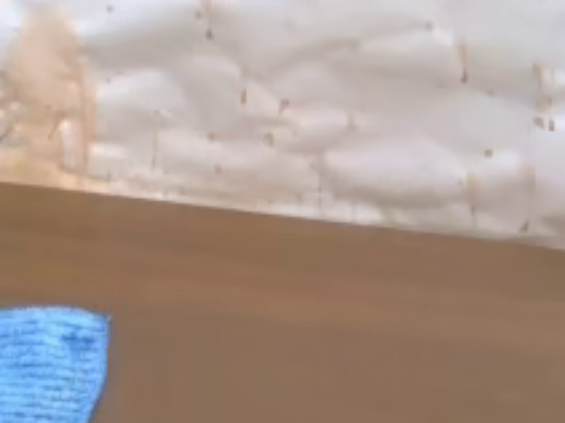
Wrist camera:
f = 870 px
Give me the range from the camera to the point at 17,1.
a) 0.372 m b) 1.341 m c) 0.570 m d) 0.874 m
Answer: c)
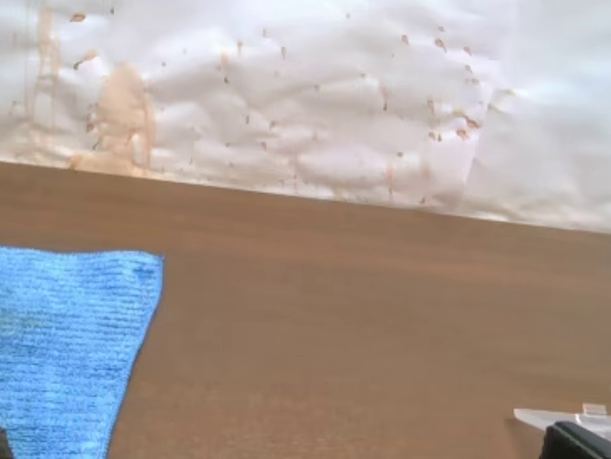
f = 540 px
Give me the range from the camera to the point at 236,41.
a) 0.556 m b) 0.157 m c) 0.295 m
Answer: a)
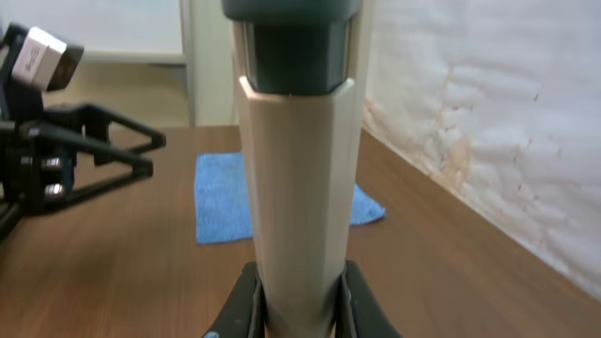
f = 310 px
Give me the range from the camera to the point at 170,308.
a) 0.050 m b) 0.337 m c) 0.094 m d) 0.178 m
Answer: b)
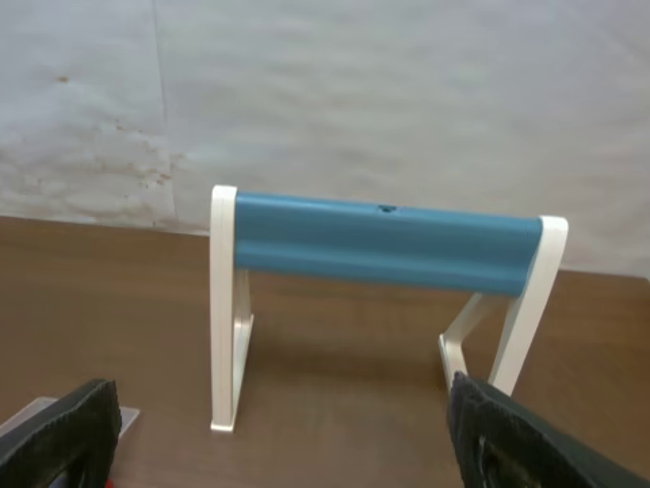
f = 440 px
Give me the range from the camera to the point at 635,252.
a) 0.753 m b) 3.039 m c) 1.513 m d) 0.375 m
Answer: a)
